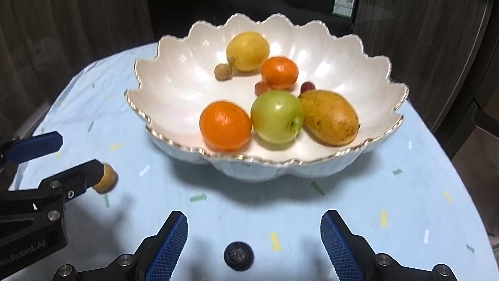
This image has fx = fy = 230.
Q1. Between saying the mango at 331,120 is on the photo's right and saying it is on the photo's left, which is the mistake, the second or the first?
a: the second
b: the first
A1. a

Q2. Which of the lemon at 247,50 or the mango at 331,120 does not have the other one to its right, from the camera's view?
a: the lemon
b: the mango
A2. b

